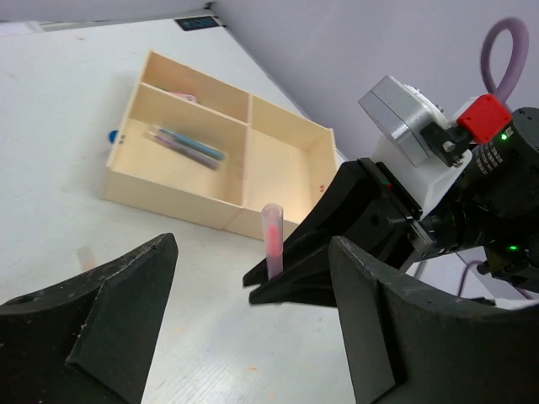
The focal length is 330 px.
distance camera to the pink pen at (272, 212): 0.202 meters.
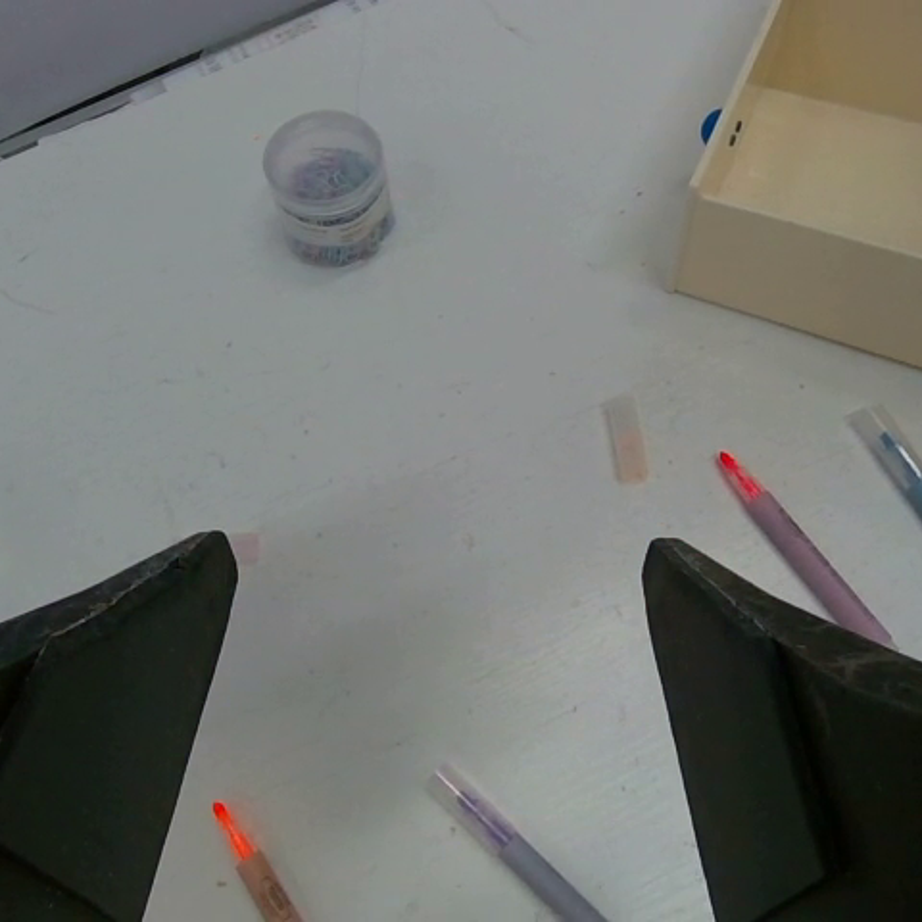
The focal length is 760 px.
distance camera to the blue pen at (874, 427): 0.339 meters.
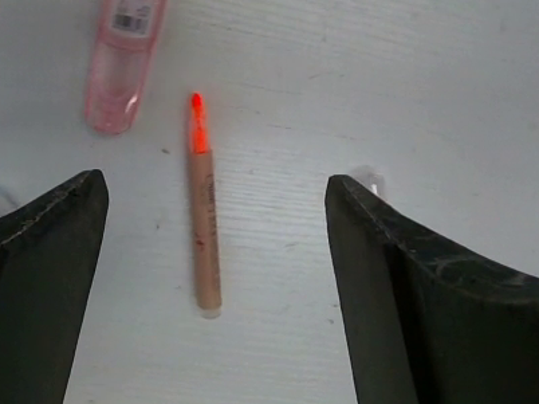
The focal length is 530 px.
distance camera to the barcode label: 0.218 meters.
